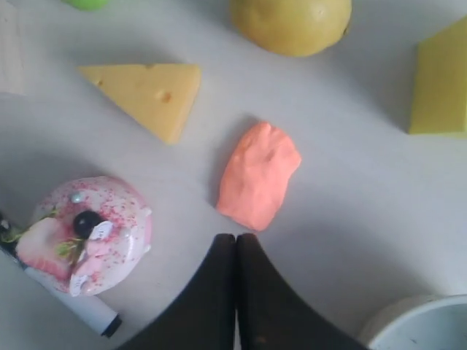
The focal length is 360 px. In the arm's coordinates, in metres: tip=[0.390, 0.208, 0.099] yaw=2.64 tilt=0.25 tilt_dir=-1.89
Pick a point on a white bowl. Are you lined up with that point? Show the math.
White bowl: at (427, 322)
Spot straight below the gripper: (240, 189)
Gap right in the picture ≈ 0.124 m
Gap up in the picture ≈ -0.083 m
Picture right, in the arm's axes = (cos(yaw), sin(yaw)) = (cos(2.64), sin(2.64)) = (-0.877, 0.481)
Picture up, in the arm's axes = (-sin(yaw), cos(yaw)) = (-0.481, -0.877)
Move = gap right × picture right + gap up × picture up = 0.124 × (-0.877, 0.481) + (-0.083) × (-0.481, -0.877) = (-0.069, 0.132) m
Target = tip + move = (0.390, 0.208) + (-0.069, 0.132) = (0.321, 0.340) m
Distance to move = √((-0.069)² + 0.132²) = 0.149 m
Lined up (within 0.02 m)? 0.149 ≥ 0.02, so no
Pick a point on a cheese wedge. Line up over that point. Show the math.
Cheese wedge: at (157, 94)
Spot straight below the gripper: (240, 189)
Gap right in the picture ≈ -0.053 m
Gap up in the picture ≈ 0.062 m
Picture right, in the arm's axes = (cos(yaw), sin(yaw)) = (cos(2.64), sin(2.64)) = (-0.877, 0.481)
Picture up, in the arm's axes = (-sin(yaw), cos(yaw)) = (-0.481, -0.877)
Move = gap right × picture right + gap up × picture up = -0.053 × (-0.877, 0.481) + 0.062 × (-0.481, -0.877) = (0.017, -0.080) m
Target = tip + move = (0.390, 0.208) + (0.017, -0.080) = (0.407, 0.128) m
Distance to move = √(0.017² + (-0.080)²) = 0.082 m
Lined up to begin with (within 0.02 m)? 0.082 ≥ 0.02, so no
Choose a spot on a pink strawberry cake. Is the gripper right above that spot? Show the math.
Pink strawberry cake: at (88, 236)
Spot straight below the gripper: (240, 189)
Gap right in the picture ≈ -0.086 m
Gap up in the picture ≈ -0.021 m
Picture right, in the arm's axes = (cos(yaw), sin(yaw)) = (cos(2.64), sin(2.64)) = (-0.877, 0.481)
Picture up, in the arm's axes = (-sin(yaw), cos(yaw)) = (-0.481, -0.877)
Move = gap right × picture right + gap up × picture up = -0.086 × (-0.877, 0.481) + (-0.021) × (-0.481, -0.877) = (0.086, -0.023) m
Target = tip + move = (0.390, 0.208) + (0.086, -0.023) = (0.476, 0.185) m
Distance to move = √(0.086² + (-0.023)²) = 0.089 m
Lined up (within 0.02 m)? 0.089 ≥ 0.02, so no
